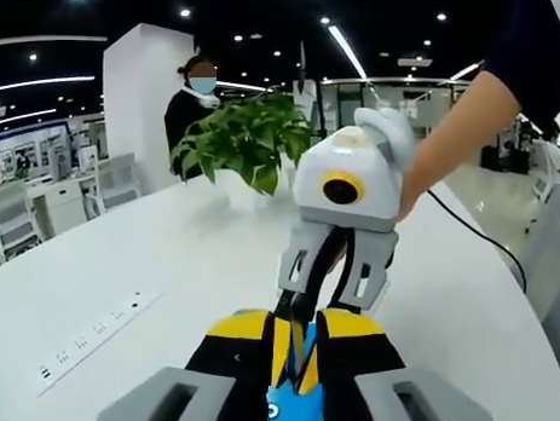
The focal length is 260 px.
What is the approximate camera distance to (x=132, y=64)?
2420 mm

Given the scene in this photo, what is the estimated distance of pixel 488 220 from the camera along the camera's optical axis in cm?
221.2

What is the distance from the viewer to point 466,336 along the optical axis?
0.709 ft

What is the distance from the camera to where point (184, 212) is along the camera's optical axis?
2.486 feet

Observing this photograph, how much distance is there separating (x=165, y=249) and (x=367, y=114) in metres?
0.502

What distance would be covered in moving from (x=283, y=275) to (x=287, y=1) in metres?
3.857

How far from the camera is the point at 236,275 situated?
1.381ft

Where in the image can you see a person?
[197, 99]

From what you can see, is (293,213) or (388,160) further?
(293,213)

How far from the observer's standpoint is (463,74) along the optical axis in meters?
4.154

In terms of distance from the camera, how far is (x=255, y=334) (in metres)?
0.088

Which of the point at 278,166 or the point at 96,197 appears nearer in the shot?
the point at 278,166

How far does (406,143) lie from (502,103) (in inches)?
6.74

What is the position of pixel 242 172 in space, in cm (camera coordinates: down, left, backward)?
(-9.0, 8.9, -59.8)

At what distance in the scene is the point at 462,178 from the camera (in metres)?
3.773

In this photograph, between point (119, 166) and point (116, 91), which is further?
point (116, 91)

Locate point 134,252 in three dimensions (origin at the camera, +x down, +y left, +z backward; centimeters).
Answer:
(9.9, 33.3, -51.4)

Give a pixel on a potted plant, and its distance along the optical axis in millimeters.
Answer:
(246, 140), 596 millimeters

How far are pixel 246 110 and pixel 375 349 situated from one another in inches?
26.30
